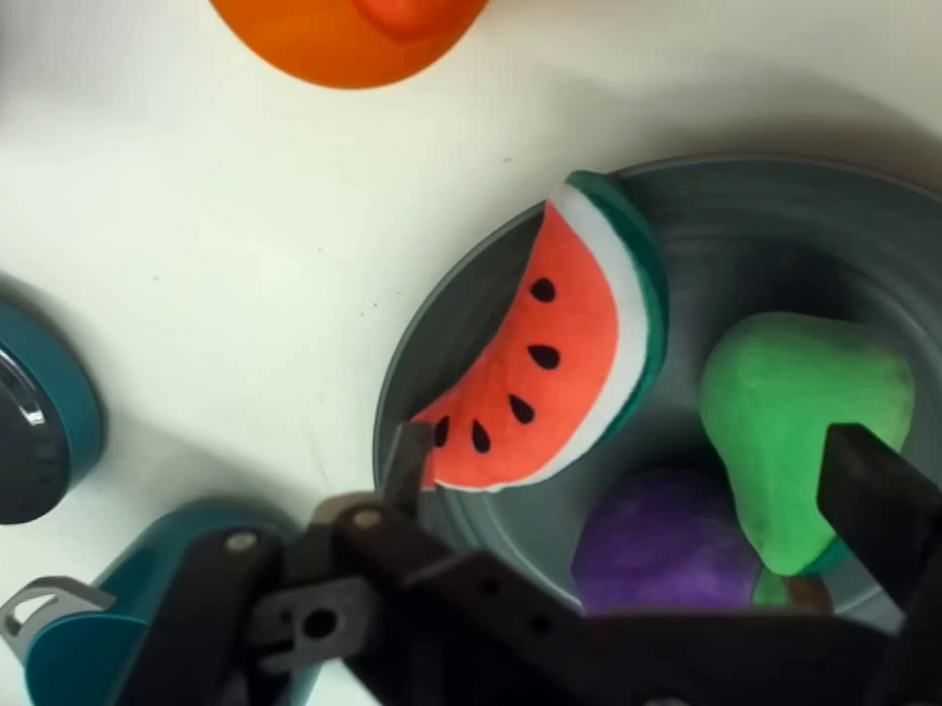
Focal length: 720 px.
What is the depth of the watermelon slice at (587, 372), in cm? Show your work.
Real span ≈ 4.9 cm
Edge pixels: (503, 321), (637, 403)
Span in pixels = √((637 − 503)² + (403 − 321)²) = 157 px
Distance from the camera = focal length × real span ÷ span in pixels = 720 × 4.9 ÷ 157 = 22.5 cm
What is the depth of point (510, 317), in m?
0.227
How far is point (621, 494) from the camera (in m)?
0.265
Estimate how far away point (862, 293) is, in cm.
23.7
